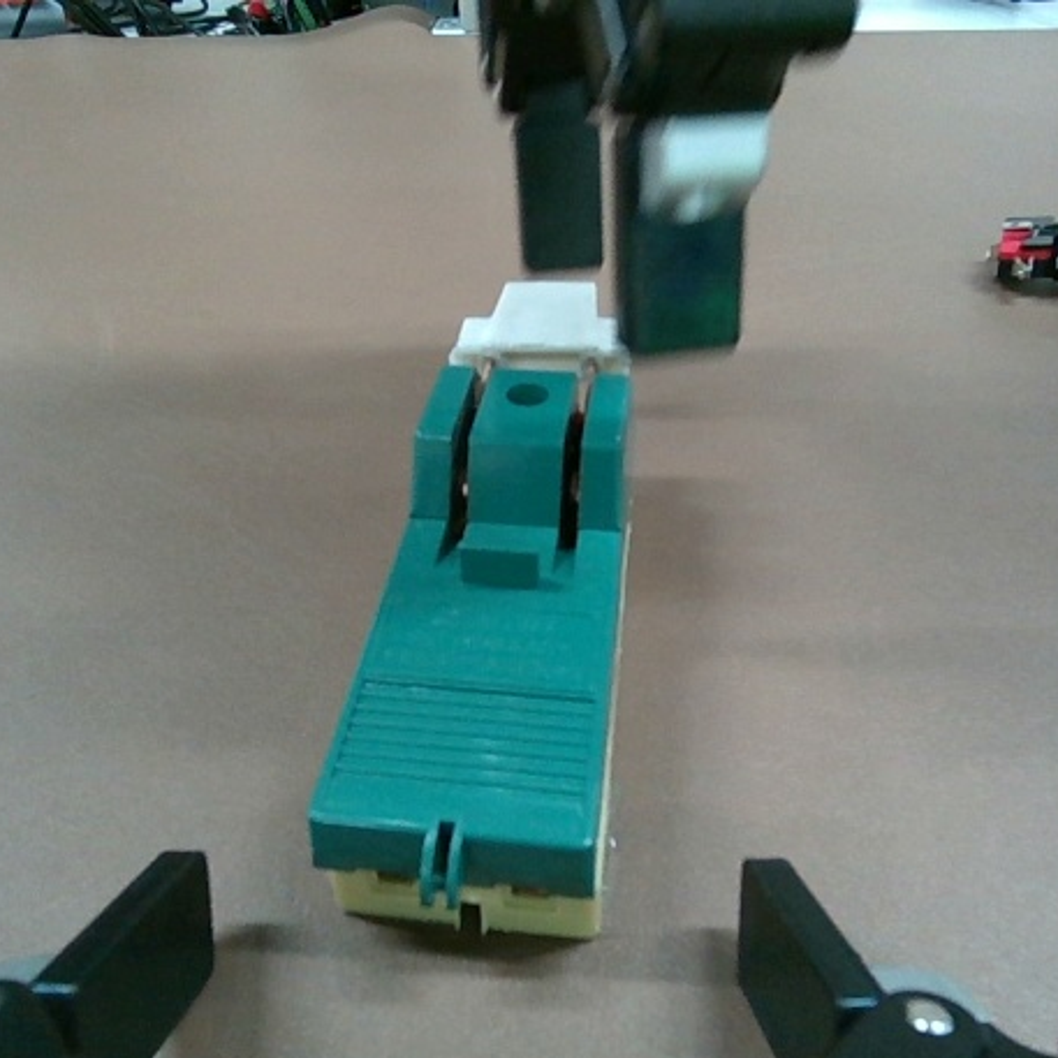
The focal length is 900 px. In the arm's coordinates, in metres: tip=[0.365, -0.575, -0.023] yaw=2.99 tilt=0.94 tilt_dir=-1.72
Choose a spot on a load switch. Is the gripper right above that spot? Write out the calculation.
Load switch: pixel (485, 672)
Spot straight below the gripper: (478, 904)
Offset right in the picture ≈ 0.003 m
Offset up in the picture ≈ 0.020 m
Picture right, in the arm's axes = (cos(yaw), sin(yaw)) = (cos(2.99), sin(2.99)) = (-0.989, 0.151)
Picture up, in the arm's axes = (-sin(yaw), cos(yaw)) = (-0.151, -0.989)
Move = offset right × picture right + offset up × picture up = 0.003 × (-0.989, 0.151) + 0.020 × (-0.151, -0.989) = (-0.006, -0.019) m
Target = tip + move = (0.365, -0.575) + (-0.006, -0.019) = (0.359, -0.594) m
Length of the move = √((-0.006)² + (-0.019)²) = 0.01992 m
Lined up (within 0.02 m)? 0.01992 < 0.02, so yes
